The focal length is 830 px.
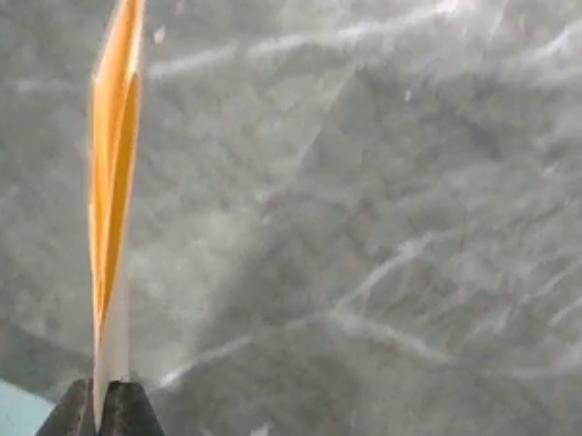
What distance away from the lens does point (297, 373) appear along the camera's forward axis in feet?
0.676

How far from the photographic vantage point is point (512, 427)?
19.1 centimetres

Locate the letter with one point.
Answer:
[115, 205]

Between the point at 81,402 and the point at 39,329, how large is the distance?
0.111 meters

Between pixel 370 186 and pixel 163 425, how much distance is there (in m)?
0.081

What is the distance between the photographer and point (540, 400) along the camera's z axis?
19.1 centimetres

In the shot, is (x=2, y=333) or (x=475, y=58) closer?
(x=475, y=58)

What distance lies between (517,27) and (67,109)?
0.119m

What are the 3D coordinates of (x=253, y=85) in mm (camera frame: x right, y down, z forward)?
(-11, -34, 222)

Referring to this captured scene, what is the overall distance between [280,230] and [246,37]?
0.173 ft

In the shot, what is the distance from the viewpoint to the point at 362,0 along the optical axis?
21.8 centimetres

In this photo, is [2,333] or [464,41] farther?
[2,333]

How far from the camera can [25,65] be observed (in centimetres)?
24.4

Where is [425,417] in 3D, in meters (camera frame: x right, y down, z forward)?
(0.030, 0.046, 0.196)

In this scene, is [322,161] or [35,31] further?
[35,31]

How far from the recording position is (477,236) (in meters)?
0.200

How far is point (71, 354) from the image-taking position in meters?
0.224

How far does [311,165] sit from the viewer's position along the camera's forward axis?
214mm
